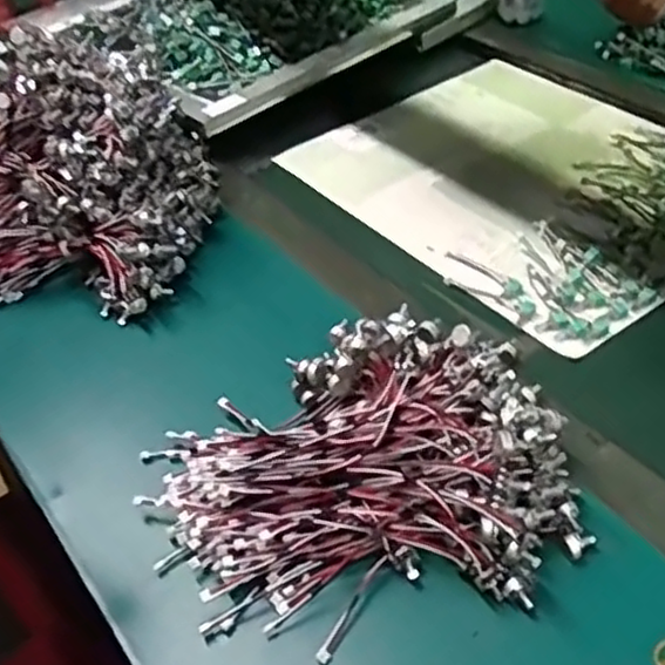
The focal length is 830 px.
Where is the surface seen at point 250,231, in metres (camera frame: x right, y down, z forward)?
(-0.079, -0.098, 0.805)

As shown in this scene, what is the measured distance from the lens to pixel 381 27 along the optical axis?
3.402ft

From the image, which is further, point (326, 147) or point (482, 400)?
point (326, 147)

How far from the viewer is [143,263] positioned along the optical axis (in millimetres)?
730

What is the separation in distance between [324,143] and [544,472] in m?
0.535

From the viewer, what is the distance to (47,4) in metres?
1.201

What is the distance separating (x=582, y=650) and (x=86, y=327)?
1.617 feet

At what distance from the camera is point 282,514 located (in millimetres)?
535

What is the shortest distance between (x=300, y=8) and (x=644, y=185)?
0.502 m

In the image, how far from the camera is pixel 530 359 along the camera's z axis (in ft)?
2.220

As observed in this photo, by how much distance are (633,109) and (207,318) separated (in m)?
0.551

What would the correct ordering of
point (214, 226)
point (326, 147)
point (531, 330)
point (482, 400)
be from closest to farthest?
point (482, 400) < point (531, 330) < point (214, 226) < point (326, 147)

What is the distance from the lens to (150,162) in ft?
2.484

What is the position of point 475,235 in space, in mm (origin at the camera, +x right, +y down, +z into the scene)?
(138, -94, 794)

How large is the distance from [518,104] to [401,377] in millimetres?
545

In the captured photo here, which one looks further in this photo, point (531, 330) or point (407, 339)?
point (531, 330)

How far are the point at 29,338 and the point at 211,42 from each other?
45.4 centimetres

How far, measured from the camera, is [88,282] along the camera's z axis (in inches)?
30.29

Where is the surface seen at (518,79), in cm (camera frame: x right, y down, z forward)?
(23.3, -31.6, 102.7)

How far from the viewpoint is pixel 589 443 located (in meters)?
0.592

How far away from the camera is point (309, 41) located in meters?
1.029

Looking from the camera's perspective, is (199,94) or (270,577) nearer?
(270,577)

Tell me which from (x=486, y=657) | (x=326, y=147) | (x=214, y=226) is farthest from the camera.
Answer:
(x=326, y=147)
